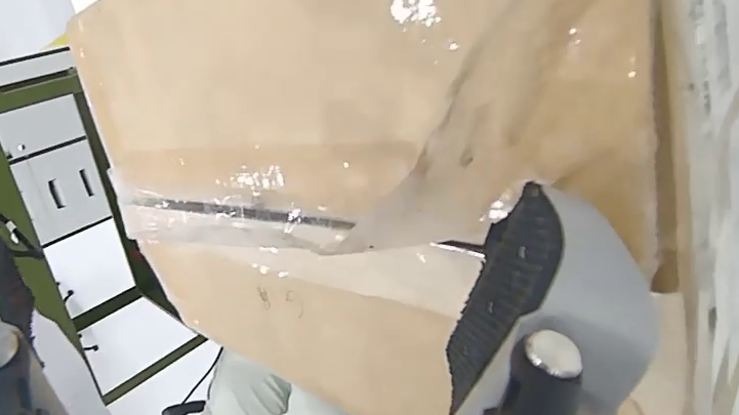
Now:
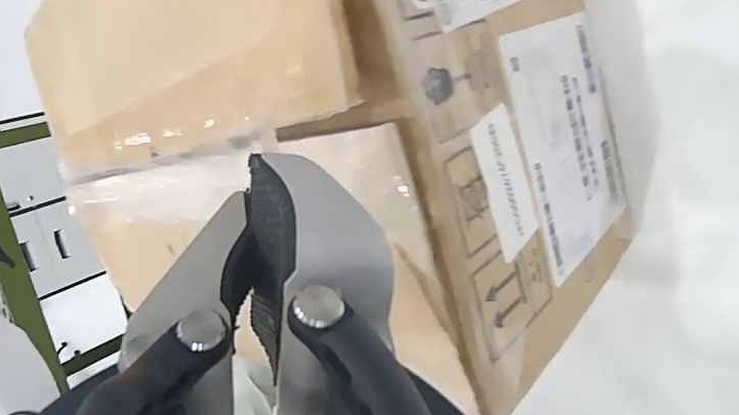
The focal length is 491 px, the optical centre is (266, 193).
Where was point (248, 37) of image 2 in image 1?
[457, 134]
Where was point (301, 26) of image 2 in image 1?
[565, 154]
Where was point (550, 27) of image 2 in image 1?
out of view
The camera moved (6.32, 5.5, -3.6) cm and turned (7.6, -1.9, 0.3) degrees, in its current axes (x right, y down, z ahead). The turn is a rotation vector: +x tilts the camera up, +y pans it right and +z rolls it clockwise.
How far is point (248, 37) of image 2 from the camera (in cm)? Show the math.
Match in image 1: (457, 134)
Lens distortion: small
Without the rotation = (457, 134) rotated by (-7.6, 1.9, -0.3) degrees = (474, 198)
Parallax in x = 474 - 248 = 226 px
Pixels from centre = 474 - 266 = 208 px
Depth = (focal length × move right - pixels from centre × move ahead) / parallax = (491 × 6.32 - 208 × (-3.6)) / 226 = (3103.12 - (-748.8)) / 226 = 3851.92 / 226 = 17.0 cm
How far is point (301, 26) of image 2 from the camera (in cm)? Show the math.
Match in image 1: (565, 154)
Lens distortion: too large to triangulate
Estimated depth ≈ 14.5 cm
